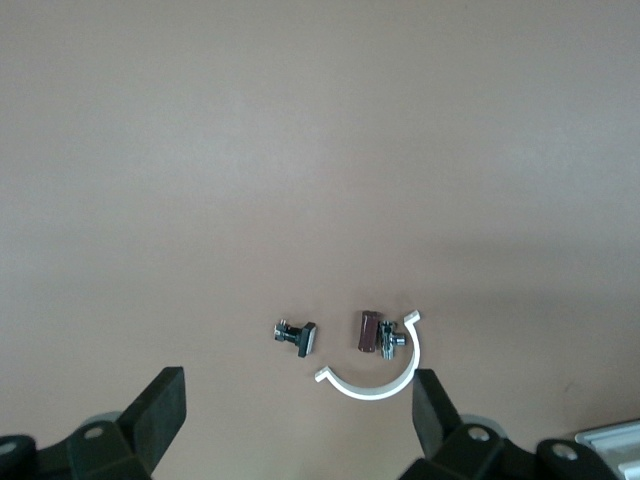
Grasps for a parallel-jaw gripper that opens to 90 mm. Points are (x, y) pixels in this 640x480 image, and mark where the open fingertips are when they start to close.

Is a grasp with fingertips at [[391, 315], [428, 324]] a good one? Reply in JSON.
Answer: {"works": true}

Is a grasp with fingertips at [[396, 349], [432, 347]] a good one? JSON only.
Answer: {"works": true}

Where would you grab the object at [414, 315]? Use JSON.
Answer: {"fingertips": [[403, 335], [424, 336]]}

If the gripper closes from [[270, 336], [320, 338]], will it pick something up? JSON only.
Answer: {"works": true}

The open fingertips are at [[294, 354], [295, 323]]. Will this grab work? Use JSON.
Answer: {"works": true}

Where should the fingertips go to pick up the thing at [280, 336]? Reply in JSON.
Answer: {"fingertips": [[293, 355], [305, 316]]}

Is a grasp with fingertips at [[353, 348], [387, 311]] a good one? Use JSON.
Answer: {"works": true}

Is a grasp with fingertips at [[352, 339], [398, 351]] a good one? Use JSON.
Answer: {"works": true}

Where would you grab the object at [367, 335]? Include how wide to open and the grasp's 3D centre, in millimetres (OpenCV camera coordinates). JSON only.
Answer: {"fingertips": [[368, 355], [388, 313]], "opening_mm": 78, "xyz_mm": [89, 146, 625]}

